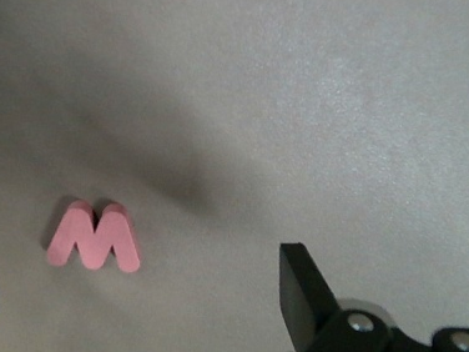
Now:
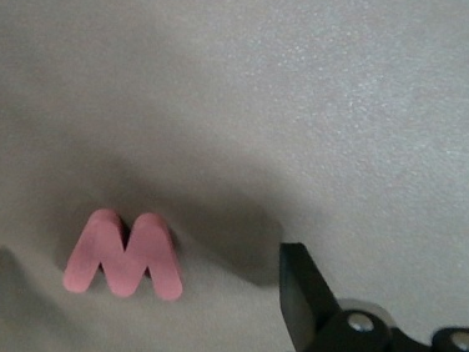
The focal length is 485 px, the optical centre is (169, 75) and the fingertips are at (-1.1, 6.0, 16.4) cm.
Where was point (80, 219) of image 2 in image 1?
[60, 207]
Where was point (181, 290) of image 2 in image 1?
[139, 264]
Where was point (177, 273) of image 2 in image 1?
[136, 252]
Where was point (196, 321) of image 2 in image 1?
[152, 287]
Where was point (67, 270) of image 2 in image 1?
[49, 249]
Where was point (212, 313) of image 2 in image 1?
[166, 284]
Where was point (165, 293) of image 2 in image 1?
[126, 267]
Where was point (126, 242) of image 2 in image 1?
[95, 226]
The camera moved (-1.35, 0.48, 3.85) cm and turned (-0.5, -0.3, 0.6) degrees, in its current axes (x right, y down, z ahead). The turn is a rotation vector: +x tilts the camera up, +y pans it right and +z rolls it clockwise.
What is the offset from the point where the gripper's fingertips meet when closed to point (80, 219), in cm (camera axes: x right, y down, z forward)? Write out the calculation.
In image 1: (60, 207)
Lens distortion: small
Without the rotation = (60, 207) rotated by (0.5, 0.3, -0.6) degrees = (64, 203)
Shift in x = 64 - 80 = -16 px
Pixels from centre = 64 - 169 = -105 px
Depth = (focal length × move right - pixels from centre × move ahead) / shift = (485 × (-1.35) - (-105) × 3.85) / (-16) = (-654.75 - (-404.25)) / (-16) = -250.5 / (-16) = 15.7 cm
Right of the camera = (x - centre x) × depth / focal length = (80 - 169) × 15.7 / 485 = -2.9 cm
Down from the camera = (y - centre y) × depth / focal length = (219 - 75) × 15.7 / 485 = 4.7 cm
Offset = (right, down, depth) - fingertips = (-2.9, 4.7, 15.7) - (-1.1, 6.0, 16.4) = (-1.8, -1.3, -0.7) cm
If I closed now, would that point be between the fingertips? maybe
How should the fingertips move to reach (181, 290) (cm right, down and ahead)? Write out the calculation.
In image 1: (139, 264)
Lens distortion: small
Without the rotation = (139, 264) rotated by (0.5, 0.3, -0.6) degrees = (144, 259)
Shift in x = 144 - 181 = -37 px
Pixels from centre = 144 - 169 = -25 px
Depth = (focal length × move right - pixels from centre × move ahead) / shift = (485 × (-1.35) - (-25) × 3.85) / (-37) = (-654.75 - (-96.25)) / (-37) = -558.5 / (-37) = 15.1 cm
Right of the camera = (x - centre x) × depth / focal length = (181 - 169) × 15.1 / 485 = 0.4 cm
Down from the camera = (y - centre y) × depth / focal length = (290 - 75) × 15.1 / 485 = 6.7 cm
Offset = (right, down, depth) - fingertips = (0.4, 6.7, 15.1) - (-1.1, 6.0, 16.4) = (1.5, 0.7, -1.3) cm
If I closed now, would that point be between the fingertips? yes
